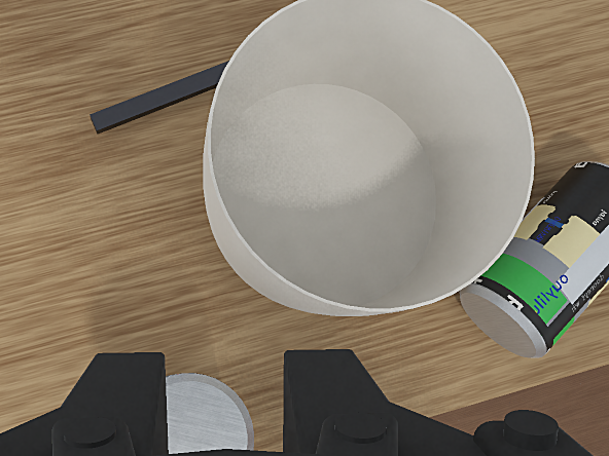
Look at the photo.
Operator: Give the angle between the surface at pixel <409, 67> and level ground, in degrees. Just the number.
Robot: 86
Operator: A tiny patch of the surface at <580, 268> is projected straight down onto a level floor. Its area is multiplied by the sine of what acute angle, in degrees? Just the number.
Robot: 80
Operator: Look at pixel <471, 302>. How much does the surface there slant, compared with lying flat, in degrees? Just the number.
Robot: 90
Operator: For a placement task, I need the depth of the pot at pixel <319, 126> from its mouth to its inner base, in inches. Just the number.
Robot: 4.9
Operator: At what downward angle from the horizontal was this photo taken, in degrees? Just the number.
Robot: 75
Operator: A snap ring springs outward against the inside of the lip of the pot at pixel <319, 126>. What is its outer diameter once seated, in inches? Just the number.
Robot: 6.8
